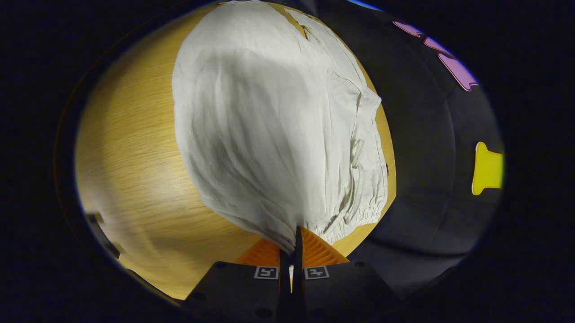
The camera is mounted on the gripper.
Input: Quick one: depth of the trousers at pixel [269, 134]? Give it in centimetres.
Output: It's roughly 12.4 cm from the lens.
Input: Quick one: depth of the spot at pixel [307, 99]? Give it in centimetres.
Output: It's roughly 15.2 cm from the lens.
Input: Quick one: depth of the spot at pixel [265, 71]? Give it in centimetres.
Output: It's roughly 12.3 cm from the lens.
